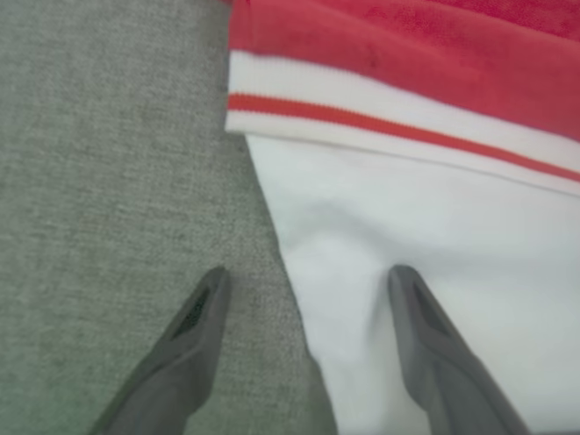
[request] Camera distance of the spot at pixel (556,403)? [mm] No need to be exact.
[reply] Looks like 98mm.
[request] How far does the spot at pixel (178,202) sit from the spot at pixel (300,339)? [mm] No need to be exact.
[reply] Just about 44mm.
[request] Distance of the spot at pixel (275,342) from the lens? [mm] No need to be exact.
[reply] Its depth is about 97mm.
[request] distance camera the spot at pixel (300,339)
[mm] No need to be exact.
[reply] I'd say 99mm.
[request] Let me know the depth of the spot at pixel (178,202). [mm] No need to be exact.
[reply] The spot at pixel (178,202) sits about 104mm away.
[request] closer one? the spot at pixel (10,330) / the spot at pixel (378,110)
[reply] Looks like the spot at pixel (10,330).
